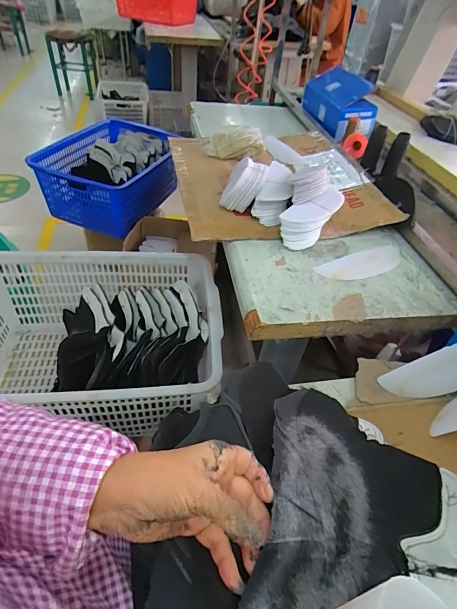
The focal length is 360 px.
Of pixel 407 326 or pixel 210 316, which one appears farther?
pixel 210 316

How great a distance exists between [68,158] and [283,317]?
1.286 meters

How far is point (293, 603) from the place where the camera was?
26.3cm

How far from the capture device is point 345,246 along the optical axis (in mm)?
768

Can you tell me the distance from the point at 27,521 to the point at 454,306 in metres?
0.704

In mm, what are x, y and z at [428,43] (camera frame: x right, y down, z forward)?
(794, -1041, 1415)

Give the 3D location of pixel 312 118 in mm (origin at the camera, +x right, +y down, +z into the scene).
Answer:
(316, -700, 1340)

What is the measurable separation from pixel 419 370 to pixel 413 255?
1.107 feet

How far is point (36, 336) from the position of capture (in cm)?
99.1

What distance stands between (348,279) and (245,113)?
1044 millimetres

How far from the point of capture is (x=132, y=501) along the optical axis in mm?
248

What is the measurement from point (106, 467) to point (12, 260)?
0.782 m

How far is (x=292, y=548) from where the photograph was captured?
271 mm

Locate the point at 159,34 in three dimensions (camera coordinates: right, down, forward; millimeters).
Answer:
(-427, -1681, 2212)

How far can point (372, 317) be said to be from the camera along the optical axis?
24.12 inches

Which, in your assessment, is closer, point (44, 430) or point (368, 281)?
point (44, 430)

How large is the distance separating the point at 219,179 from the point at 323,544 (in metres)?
0.832

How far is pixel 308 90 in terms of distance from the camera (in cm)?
137.1

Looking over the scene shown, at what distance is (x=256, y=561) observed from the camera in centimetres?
27.0

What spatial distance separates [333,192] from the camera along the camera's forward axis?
792mm

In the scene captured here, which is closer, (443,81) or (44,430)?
(44,430)

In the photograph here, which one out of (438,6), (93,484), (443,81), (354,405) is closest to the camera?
(93,484)

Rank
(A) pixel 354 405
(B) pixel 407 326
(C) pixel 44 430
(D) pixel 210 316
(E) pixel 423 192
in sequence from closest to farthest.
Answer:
1. (C) pixel 44 430
2. (A) pixel 354 405
3. (B) pixel 407 326
4. (D) pixel 210 316
5. (E) pixel 423 192
